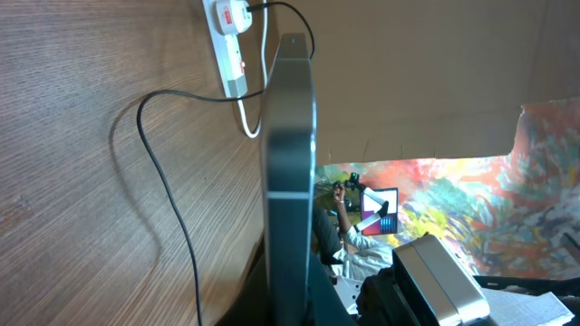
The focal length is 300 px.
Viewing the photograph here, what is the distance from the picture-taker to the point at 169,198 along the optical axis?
13.41 inches

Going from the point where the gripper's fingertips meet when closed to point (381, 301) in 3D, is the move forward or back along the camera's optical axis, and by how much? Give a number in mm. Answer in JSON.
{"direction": "forward", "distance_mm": 89}

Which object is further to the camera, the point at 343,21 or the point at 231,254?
the point at 343,21

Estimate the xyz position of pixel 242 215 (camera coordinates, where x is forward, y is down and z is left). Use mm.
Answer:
(541, 94, 88)

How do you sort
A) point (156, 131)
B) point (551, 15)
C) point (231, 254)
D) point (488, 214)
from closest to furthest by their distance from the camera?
point (156, 131) < point (231, 254) < point (551, 15) < point (488, 214)

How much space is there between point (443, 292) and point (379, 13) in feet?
2.45

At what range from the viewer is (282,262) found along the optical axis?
6.0 cm

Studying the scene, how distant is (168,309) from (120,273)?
9.1 centimetres

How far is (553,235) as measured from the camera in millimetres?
2374

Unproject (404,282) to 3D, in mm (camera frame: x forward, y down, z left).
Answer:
(162, 66, -63)

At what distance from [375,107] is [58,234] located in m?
0.79

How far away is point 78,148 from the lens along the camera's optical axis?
237mm

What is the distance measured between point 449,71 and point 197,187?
2.359 ft

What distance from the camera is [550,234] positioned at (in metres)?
2.38

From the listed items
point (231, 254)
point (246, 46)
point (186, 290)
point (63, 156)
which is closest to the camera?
point (63, 156)

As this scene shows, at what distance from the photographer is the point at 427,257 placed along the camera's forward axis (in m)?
0.15

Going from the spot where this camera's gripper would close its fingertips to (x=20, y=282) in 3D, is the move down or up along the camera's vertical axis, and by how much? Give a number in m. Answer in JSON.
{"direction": "down", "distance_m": 0.045}

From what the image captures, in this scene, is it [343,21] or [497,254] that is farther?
[497,254]

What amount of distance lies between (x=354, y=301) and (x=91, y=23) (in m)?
0.50

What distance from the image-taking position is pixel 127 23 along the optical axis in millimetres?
291

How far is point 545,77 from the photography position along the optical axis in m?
0.75

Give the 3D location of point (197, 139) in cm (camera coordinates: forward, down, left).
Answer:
(40.6, -3.3, 12.9)

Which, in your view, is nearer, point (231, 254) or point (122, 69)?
point (122, 69)

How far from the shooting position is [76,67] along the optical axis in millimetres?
238

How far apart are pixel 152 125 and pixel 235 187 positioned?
0.714ft

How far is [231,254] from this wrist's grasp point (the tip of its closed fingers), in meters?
0.42

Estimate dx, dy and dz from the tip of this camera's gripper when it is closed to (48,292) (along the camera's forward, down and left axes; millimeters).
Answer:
(116, 59, 174)
